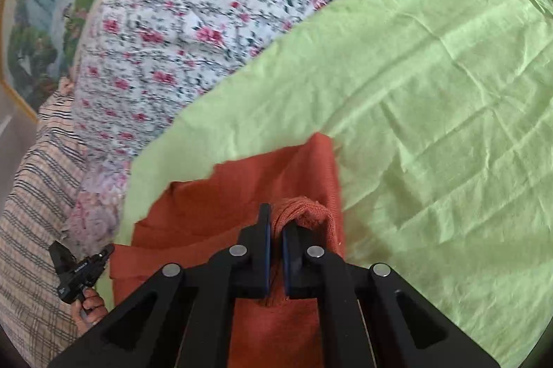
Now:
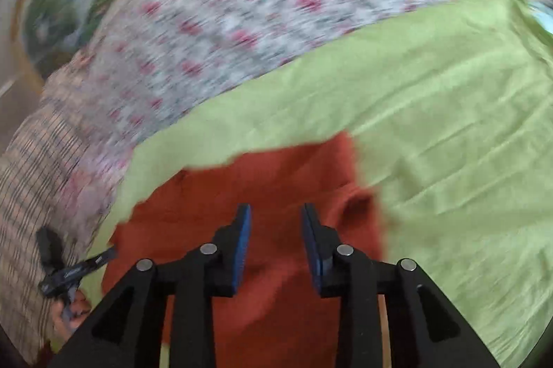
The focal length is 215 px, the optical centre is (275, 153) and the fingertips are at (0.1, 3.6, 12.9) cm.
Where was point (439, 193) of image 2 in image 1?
[443, 212]
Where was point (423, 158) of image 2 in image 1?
[425, 162]
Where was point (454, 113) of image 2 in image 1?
[462, 93]
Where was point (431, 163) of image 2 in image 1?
[435, 169]
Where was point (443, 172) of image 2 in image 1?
[450, 180]
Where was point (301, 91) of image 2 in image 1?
[278, 81]
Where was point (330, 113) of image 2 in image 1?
[311, 105]
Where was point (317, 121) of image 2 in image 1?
[298, 116]
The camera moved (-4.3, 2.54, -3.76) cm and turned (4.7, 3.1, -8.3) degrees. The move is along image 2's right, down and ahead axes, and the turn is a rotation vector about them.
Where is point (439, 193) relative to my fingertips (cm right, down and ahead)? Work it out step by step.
Same point in image 1: (443, 212)
Lens distortion: too large to triangulate
Depth ≈ 13.6 cm
Right of the camera ≈ 13.5 cm
Down from the camera ≈ 3.3 cm
From the fingertips = (right, down, depth) - fingertips = (13.5, 3.3, 13.6) - (0.1, 3.6, 12.9) = (13.4, -0.3, 0.7) cm
Would closing now pinch that exact spot? no
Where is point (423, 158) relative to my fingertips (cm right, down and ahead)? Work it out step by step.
Same point in image 1: (425, 162)
Lens distortion: too large to triangulate
Depth ≈ 16.5 cm
Right of the camera ≈ 13.8 cm
Down from the camera ≈ 0.5 cm
From the fingertips = (right, down, depth) - fingertips = (13.8, 0.5, 16.5) - (0.1, 3.6, 12.9) = (13.7, -3.1, 3.6) cm
Would closing now pinch that exact spot? no
